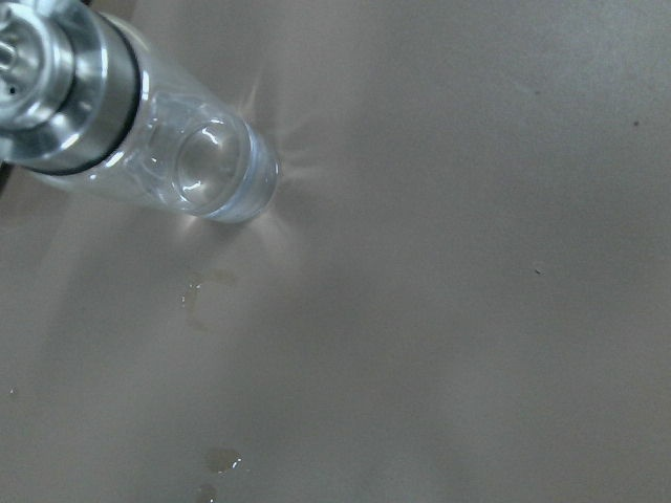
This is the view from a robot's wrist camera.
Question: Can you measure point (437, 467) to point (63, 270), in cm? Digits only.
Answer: 26.5

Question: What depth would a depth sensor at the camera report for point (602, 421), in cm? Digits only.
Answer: 26.8

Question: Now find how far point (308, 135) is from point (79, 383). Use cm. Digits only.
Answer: 21.9

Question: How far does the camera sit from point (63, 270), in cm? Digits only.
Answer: 31.6

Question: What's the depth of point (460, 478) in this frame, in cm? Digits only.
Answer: 28.1

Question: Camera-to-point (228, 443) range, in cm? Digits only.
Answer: 30.1

